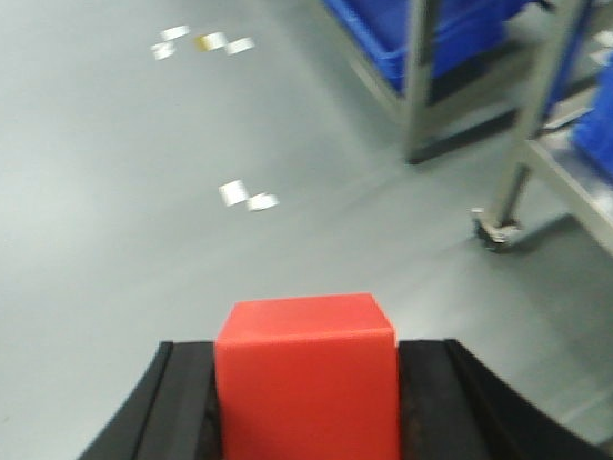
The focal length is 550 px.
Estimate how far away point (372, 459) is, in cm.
11.4
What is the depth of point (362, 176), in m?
1.391
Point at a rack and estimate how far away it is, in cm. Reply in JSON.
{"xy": [431, 103], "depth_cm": 158.8}
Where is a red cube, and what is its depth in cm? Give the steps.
Position in the image: (308, 365)
Endpoints: (221, 408), (398, 396)
Size in the image = sqrt((398 - 221)**2 + (408 - 396)**2) = 177 px
Real size ~ 3.6 cm
Depth = focal length * real size / size in the image = 550 * 3.6 / 177 = 11.2 cm
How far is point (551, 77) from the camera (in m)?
0.941
